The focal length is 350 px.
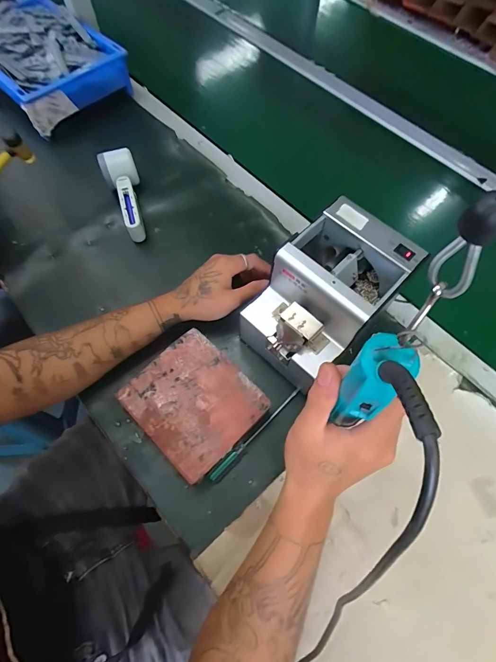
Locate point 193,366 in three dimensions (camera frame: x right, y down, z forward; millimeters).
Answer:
(-68, 45, 433)

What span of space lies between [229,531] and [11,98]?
31.97 inches

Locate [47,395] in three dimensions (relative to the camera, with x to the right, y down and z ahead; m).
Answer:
(-0.237, 0.076, 0.410)

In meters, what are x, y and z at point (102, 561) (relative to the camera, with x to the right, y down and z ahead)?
(-0.204, 0.323, 0.486)

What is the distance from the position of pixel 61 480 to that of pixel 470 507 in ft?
1.846

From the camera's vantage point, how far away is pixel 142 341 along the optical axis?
1.500ft

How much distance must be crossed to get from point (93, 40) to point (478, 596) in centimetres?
100.1

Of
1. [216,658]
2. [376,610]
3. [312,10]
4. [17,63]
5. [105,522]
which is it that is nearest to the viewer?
[216,658]

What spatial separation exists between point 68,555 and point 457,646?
47.1 cm

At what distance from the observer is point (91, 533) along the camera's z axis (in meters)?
0.506

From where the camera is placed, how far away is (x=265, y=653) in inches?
11.60

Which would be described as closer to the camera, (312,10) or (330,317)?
(330,317)

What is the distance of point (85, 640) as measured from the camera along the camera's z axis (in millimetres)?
435

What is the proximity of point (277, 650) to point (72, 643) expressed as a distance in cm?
30.2

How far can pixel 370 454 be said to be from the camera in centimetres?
27.4

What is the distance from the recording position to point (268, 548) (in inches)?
12.40

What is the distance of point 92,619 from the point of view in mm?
446

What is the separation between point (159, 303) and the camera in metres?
0.460

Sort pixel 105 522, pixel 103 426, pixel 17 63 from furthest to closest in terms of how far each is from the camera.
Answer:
pixel 17 63
pixel 105 522
pixel 103 426

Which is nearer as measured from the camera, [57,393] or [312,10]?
[57,393]

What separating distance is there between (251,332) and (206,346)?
0.062 meters

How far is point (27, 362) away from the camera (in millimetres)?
398

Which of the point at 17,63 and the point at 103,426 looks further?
the point at 17,63
